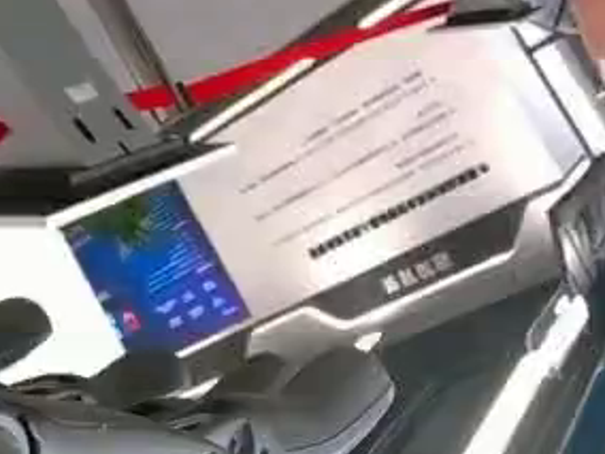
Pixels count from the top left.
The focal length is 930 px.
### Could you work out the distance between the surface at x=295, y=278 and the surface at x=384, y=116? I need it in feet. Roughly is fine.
5 ft

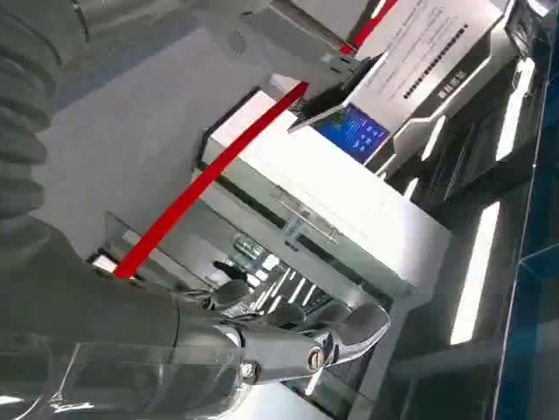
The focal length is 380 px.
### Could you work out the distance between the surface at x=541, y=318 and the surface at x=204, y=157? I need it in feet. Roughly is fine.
10 ft

